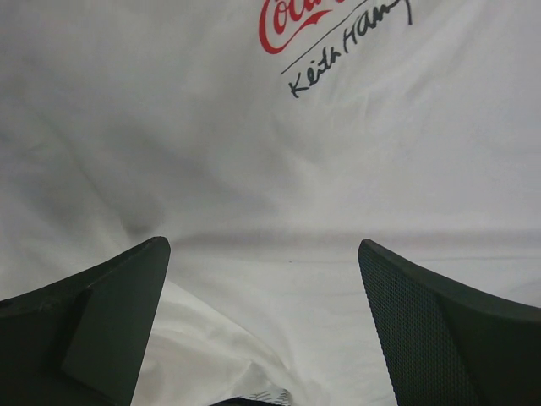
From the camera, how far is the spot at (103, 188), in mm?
153 mm
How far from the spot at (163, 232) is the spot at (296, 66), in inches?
4.2 in
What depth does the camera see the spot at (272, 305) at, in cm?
23.8 cm
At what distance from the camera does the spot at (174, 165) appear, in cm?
15.6 cm
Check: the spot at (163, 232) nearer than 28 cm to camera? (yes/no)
yes
